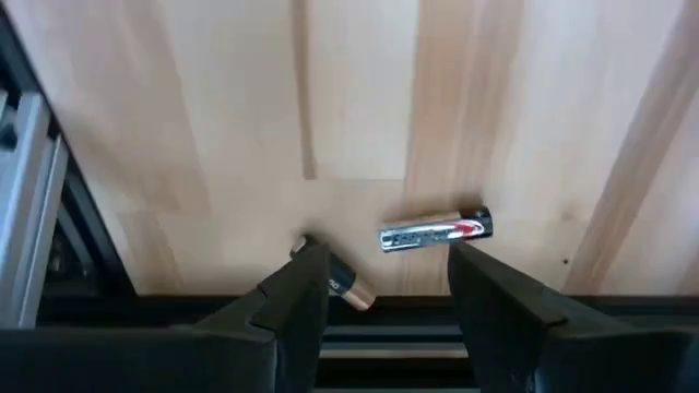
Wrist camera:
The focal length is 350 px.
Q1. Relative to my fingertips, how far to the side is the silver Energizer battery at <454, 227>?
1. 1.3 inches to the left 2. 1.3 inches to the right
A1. 2

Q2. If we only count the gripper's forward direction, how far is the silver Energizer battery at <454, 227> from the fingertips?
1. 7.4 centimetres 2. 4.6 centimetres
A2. 2

